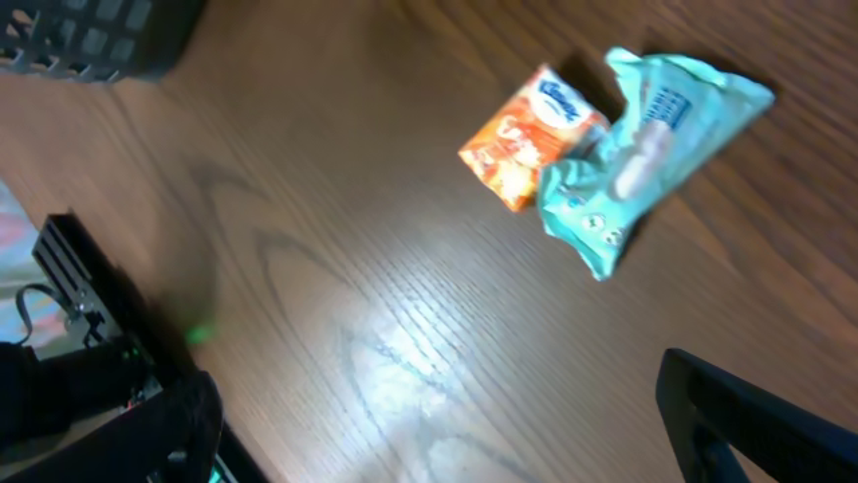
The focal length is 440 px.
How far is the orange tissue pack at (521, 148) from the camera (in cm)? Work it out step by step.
Real span ≈ 7.1 cm
Edge pixels: (485, 185), (576, 94)
Span in the image = √((576 - 485)² + (185 - 94)²) = 129 px
Distance = focal length × real span / span in the image = 440 × 7.1 / 129 = 24.2 cm
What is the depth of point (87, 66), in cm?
35.2
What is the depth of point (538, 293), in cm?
28.5
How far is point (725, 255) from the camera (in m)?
0.24
